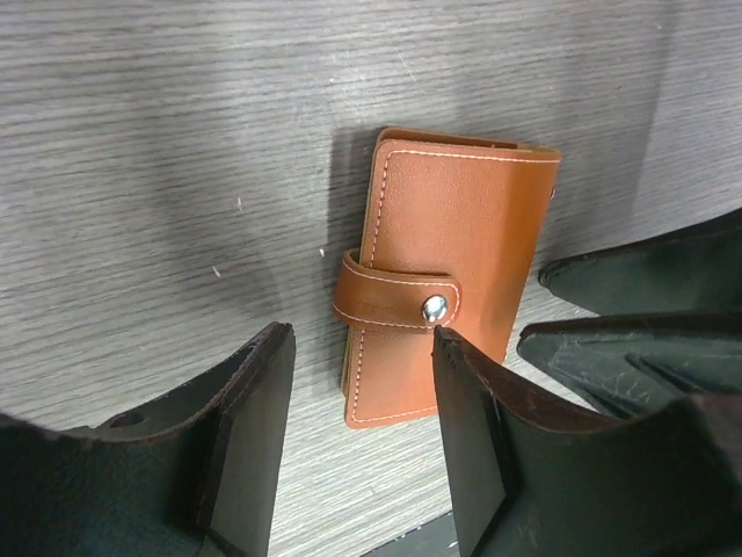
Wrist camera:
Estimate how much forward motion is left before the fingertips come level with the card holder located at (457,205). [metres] roughly 0.029 m
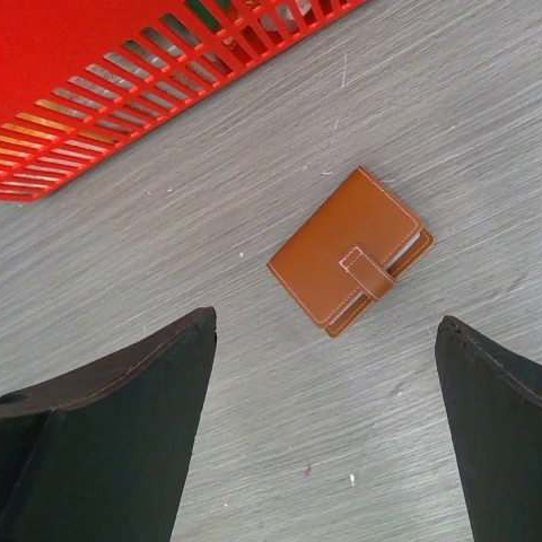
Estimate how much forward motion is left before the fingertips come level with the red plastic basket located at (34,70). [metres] roughly 0.175 m
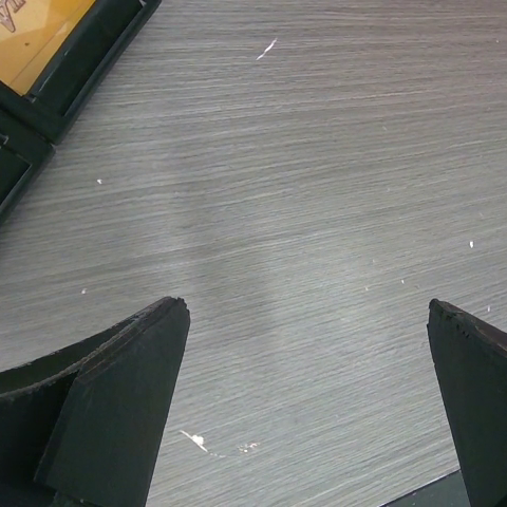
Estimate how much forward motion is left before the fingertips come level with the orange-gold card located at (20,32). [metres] roughly 0.193 m
